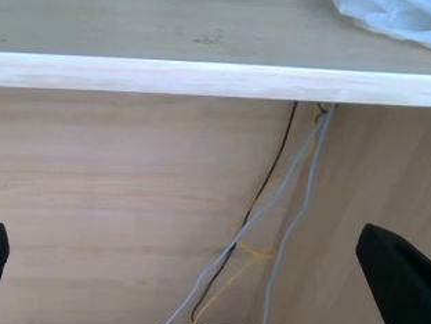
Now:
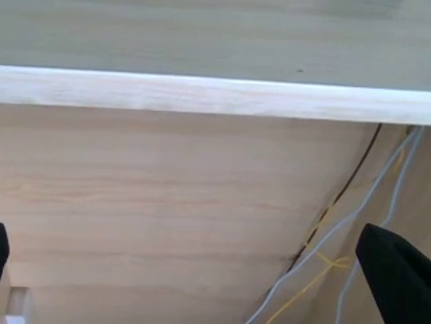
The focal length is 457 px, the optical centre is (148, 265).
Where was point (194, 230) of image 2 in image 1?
[122, 222]
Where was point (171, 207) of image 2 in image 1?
[96, 198]
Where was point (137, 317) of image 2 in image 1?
[80, 310]
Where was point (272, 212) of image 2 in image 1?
[199, 204]
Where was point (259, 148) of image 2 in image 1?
[174, 140]
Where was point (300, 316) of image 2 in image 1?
[244, 310]
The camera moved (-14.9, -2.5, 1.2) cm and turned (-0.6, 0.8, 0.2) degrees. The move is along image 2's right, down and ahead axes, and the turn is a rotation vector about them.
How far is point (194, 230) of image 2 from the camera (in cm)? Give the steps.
Match in image 1: (122, 222)
Lens distortion: small
Corrected for the turn = (122, 222) rotated by (0.6, -0.8, -0.2) degrees = (115, 217)
Parallax in x = 115 − 194 = -79 px
Pixels from centre = 115 − 148 = -33 px
Depth = (focal length × move right − pixels from centre × move ahead) ÷ parallax = (457 × (-14.9) − (-33) × 1.2) ÷ (-79) = (-6809.3 − (-39.6)) ÷ (-79) = -6769.7 ÷ (-79) = 85.7 cm
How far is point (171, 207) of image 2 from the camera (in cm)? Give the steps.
Match in image 1: (96, 198)
Lens distortion: small
Corrected for the turn = (96, 198) rotated by (0.6, -0.8, -0.2) degrees = (89, 193)
Parallax in x = 89 − 171 = -82 px
Pixels from centre = 89 − 148 = -59 px
Depth = (focal length × move right − pixels from centre × move ahead) ÷ parallax = (457 × (-14.9) − (-59) × 1.2) ÷ (-82) = (-6809.3 − (-70.8)) ÷ (-82) = -6738.5 ÷ (-82) = 82.2 cm
